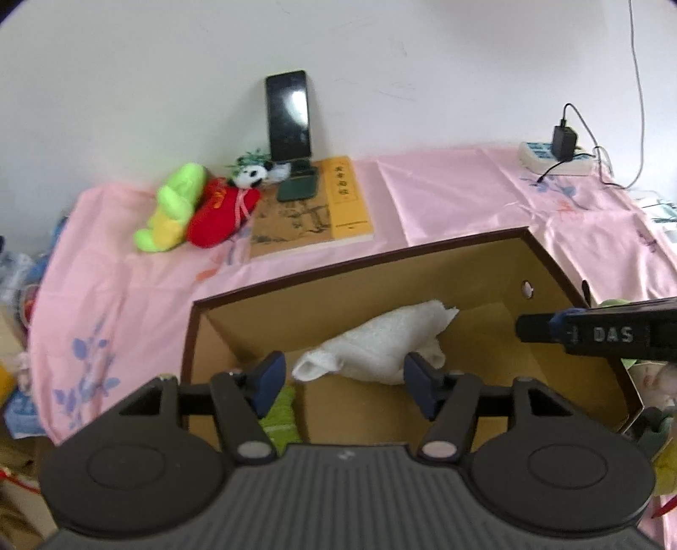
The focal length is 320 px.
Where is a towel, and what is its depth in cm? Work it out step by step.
Location: (370, 352)
Opposite edges: (366, 322), (392, 384)
Size in pixels = sqrt((392 - 366)^2 + (384 - 322)^2) = 67 px
Real size: about 6.1 cm
Distance from the camera = focal length * real size / size in pixels = 320 * 6.1 / 67 = 29.1 cm
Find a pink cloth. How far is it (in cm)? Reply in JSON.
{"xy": [114, 306], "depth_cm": 39.9}
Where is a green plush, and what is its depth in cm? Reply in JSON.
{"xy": [177, 197], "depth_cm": 43.7}
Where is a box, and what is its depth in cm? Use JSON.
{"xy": [478, 273], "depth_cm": 29.6}
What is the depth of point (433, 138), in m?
0.577
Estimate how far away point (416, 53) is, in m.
0.443
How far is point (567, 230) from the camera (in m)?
0.402
